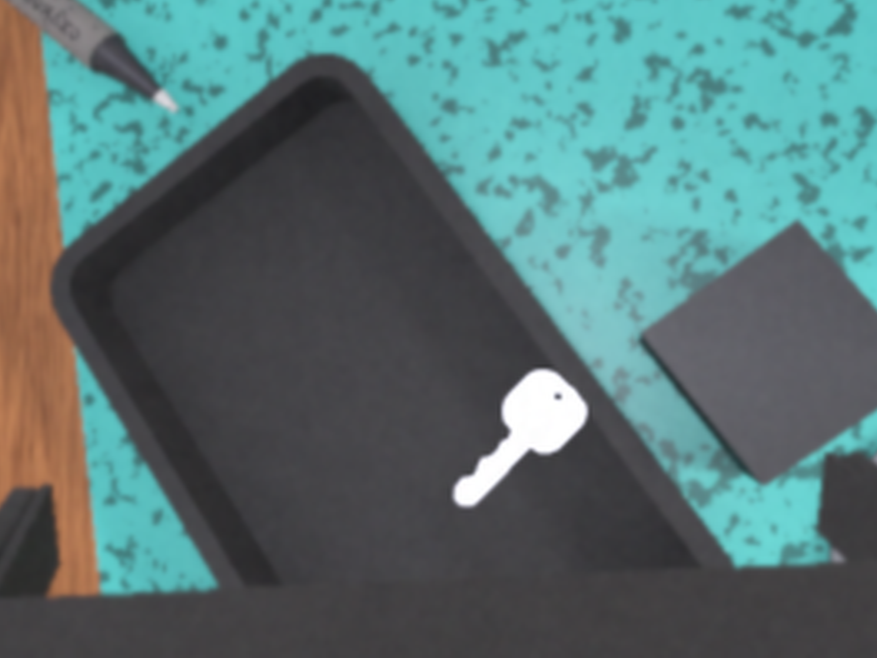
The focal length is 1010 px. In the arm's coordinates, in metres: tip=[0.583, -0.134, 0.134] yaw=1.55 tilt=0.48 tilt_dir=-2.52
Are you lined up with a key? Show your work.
Key: at (529, 427)
Going straight down, the gripper lands at: (543, 444)
Error right in the image ≈ -0.004 m
Error up in the image ≈ 0.006 m
Image right, in the arm's axes = (cos(yaw), sin(yaw)) = (cos(1.55), sin(1.55)) = (0.021, 1.000)
Image up, in the arm's axes = (-sin(yaw), cos(yaw)) = (-1.000, 0.021)
Move = error right · image right + error up · image up = -0.004 · (0.021, 1.000) + 0.006 · (-1.000, 0.021) = (-0.006, -0.004) m
Target = tip + move = (0.583, -0.134) + (-0.006, -0.004) = (0.577, -0.138) m
Length of the move = √((-0.006)² + (-0.004)²) = 0.007 m
Lined up (within 0.02 m)? 0.007 < 0.02, so yes
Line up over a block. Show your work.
Block: at (782, 353)
Going straight down, the gripper lands at: (543, 444)
Error right in the image ≈ 0.065 m
Error up in the image ≈ 0.023 m
Image right, in the arm's axes = (cos(yaw), sin(yaw)) = (cos(1.55), sin(1.55)) = (0.021, 1.000)
Image up, in the arm's axes = (-sin(yaw), cos(yaw)) = (-1.000, 0.021)
Move = error right · image right + error up · image up = 0.065 · (0.021, 1.000) + 0.023 · (-1.000, 0.021) = (-0.022, 0.065) m
Target = tip + move = (0.583, -0.134) + (-0.022, 0.065) = (0.561, -0.069) m
Length of the move = √((-0.022)² + 0.065²) = 0.069 m
Lined up to begin with (within 0.02 m)? 0.069 ≥ 0.02, so no
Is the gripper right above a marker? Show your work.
Marker: at (61, 14)
Going straight down, the gripper lands at: (543, 444)
Error right in the image ≈ -0.159 m
Error up in the image ≈ 0.158 m
Image right, in the arm's axes = (cos(yaw), sin(yaw)) = (cos(1.55), sin(1.55)) = (0.021, 1.000)
Image up, in the arm's axes = (-sin(yaw), cos(yaw)) = (-1.000, 0.021)
Move = error right · image right + error up · image up = -0.159 · (0.021, 1.000) + 0.158 · (-1.000, 0.021) = (-0.161, -0.156) m
Target = tip + move = (0.583, -0.134) + (-0.161, -0.156) = (0.422, -0.290) m
Length of the move = √((-0.161)² + (-0.156)²) = 0.224 m
Lined up (within 0.02 m)? 0.224 ≥ 0.02, so no
